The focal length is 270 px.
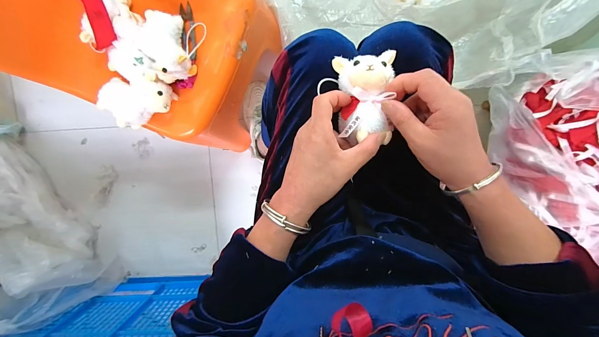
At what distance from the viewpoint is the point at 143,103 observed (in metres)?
0.456

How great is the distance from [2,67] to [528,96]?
91.3cm

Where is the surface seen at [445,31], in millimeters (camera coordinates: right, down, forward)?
(341, -318, 637)

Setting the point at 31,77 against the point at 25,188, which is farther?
the point at 25,188

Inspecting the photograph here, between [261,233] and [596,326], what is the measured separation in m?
0.338

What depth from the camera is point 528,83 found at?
52.3 centimetres

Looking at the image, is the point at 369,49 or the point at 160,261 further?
the point at 160,261

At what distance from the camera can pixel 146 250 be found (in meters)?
0.893

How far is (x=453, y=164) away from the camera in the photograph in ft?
0.910

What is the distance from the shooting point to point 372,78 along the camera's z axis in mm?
304

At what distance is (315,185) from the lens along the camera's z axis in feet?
0.988

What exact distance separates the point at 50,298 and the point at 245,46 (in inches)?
32.95

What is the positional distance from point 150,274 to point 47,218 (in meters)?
0.325

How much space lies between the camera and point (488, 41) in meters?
0.605

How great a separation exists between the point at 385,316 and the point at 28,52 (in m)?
0.649

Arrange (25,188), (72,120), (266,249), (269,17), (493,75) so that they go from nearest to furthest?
(266,249) < (493,75) < (269,17) < (25,188) < (72,120)

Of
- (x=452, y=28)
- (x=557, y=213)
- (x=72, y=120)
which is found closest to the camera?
(x=557, y=213)

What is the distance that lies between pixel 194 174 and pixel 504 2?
91.2cm

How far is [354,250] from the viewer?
1.101 ft

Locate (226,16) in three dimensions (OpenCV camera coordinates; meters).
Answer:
(-0.127, -0.266, 0.477)

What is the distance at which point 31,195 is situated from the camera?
74.6cm

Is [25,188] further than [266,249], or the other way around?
[25,188]

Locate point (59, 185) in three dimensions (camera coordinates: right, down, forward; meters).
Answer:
(-0.743, 0.054, 0.847)
